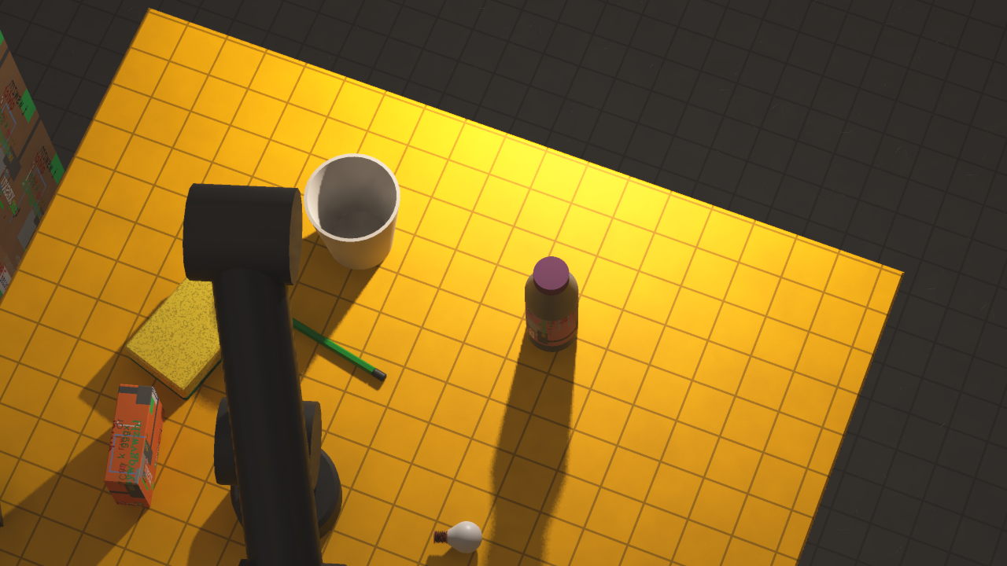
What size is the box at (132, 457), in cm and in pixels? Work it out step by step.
Actual size ≈ 10.3 cm
Edges: (125, 504), (143, 386)
Size in the image = √((143 − 125)² + (504 − 386)²) = 119 px
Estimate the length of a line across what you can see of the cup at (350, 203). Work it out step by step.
Actual size ≈ 9.9 cm
Edges: (340, 263), (359, 154)
Size in the image = √((359 − 340)² + (263 − 154)²) = 111 px
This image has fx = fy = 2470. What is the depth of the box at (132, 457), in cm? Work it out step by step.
Distance = focal length × actual size ÷ size in the image = 2470 × 10.3 ÷ 119 = 213.8 cm
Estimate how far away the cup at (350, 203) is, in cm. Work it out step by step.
Distance = focal length × actual size ÷ size in the image = 2470 × 9.9 ÷ 111 = 220.3 cm
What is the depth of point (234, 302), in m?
1.768
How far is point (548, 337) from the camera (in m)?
2.125
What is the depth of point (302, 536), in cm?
178.3
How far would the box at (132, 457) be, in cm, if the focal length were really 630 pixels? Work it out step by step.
Distance = focal length × actual size ÷ size in the image = 630 × 10.3 ÷ 119 = 54.5 cm
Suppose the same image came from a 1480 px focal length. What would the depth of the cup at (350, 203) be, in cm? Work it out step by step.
Distance = focal length × actual size ÷ size in the image = 1480 × 9.9 ÷ 111 = 132.0 cm
